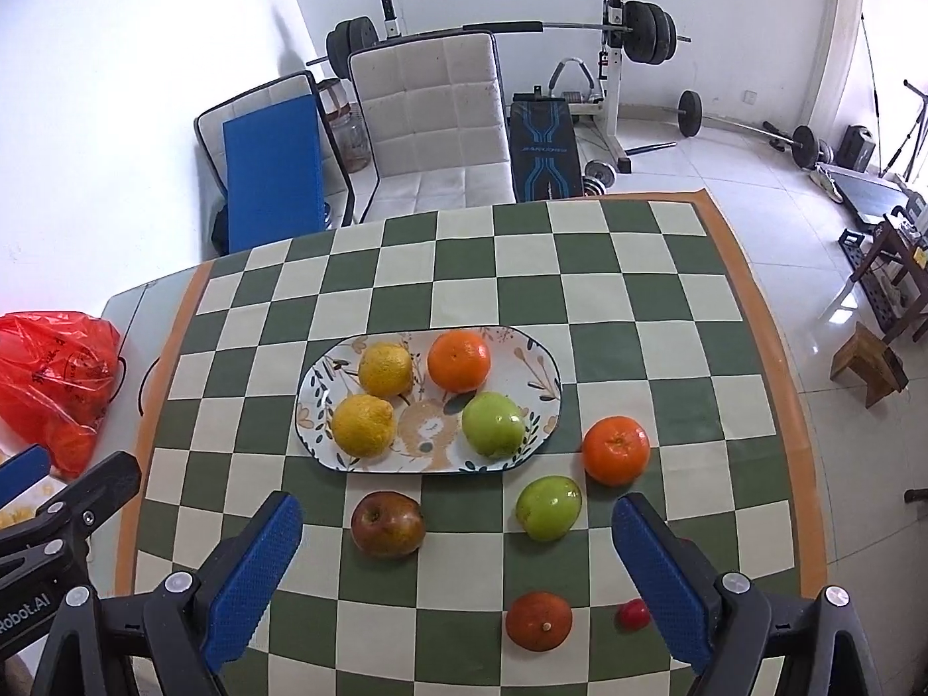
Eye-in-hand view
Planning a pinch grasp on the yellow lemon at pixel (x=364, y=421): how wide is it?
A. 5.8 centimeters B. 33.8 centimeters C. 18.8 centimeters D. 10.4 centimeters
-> A. 5.8 centimeters
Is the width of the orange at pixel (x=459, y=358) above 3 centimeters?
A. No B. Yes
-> B. Yes
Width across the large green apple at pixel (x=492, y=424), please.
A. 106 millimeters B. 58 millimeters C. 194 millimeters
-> B. 58 millimeters
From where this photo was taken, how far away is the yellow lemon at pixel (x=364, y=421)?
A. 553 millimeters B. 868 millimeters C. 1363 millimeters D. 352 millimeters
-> D. 352 millimeters
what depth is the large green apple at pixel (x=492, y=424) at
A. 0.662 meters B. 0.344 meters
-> B. 0.344 meters
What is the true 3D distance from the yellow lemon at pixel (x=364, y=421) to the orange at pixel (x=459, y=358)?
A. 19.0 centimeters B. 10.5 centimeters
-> B. 10.5 centimeters
